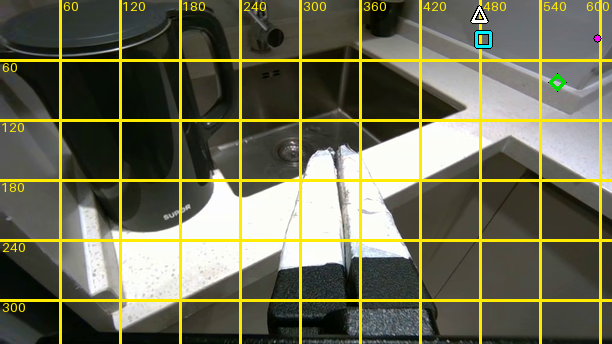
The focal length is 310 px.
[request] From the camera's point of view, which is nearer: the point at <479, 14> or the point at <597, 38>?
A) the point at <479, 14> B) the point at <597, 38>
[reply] B
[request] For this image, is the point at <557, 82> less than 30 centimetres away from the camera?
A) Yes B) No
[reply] B
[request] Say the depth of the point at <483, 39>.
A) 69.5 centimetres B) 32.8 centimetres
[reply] A
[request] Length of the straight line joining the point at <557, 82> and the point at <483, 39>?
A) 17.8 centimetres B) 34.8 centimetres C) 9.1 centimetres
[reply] A
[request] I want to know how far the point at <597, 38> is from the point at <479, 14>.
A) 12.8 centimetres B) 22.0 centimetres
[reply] B
